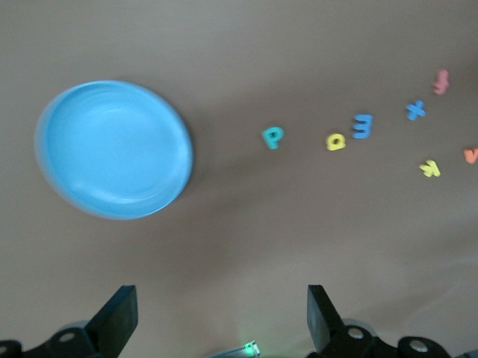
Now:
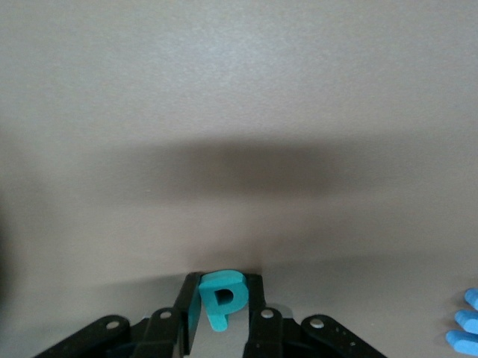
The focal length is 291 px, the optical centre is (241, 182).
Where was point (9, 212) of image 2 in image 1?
[191, 122]
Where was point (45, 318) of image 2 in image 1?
[207, 161]
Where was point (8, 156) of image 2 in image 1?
[188, 101]
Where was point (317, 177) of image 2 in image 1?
[294, 84]
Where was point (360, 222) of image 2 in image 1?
[312, 97]
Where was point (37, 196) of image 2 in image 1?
[200, 114]
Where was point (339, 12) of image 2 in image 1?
[291, 27]
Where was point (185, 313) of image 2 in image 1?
on the gripper
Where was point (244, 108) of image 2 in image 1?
[266, 66]
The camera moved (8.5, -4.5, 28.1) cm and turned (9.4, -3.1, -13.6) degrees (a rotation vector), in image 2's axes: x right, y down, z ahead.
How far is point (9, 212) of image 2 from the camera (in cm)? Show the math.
Match in image 1: (191, 122)
Lens distortion: small
Corrected for the turn = (191, 122) rotated by (-9.4, 3.1, 13.6) degrees = (217, 162)
Disparity in x = 217 − 9 = 208 px
Pixels from centre = 217 − 241 = -24 px
Depth = (focal length × move right − pixels from centre × move ahead) ÷ disparity = (291 × 8.5 − (-24) × 28.1) ÷ 208 = (2473.5 − (-674.4)) ÷ 208 = 3147.9 ÷ 208 = 15.1 cm
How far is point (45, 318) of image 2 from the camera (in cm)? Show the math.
Match in image 1: (207, 161)
Lens distortion: small
Corrected for the turn = (207, 161) rotated by (-9.4, 3.1, 13.6) degrees = (223, 203)
Disparity in x = 223 − 45 = 178 px
Pixels from centre = 223 − 241 = -18 px
Depth = (focal length × move right − pixels from centre × move ahead) ÷ disparity = (291 × 8.5 − (-18) × 28.1) ÷ 178 = (2473.5 − (-505.8)) ÷ 178 = 2979.3 ÷ 178 = 16.7 cm
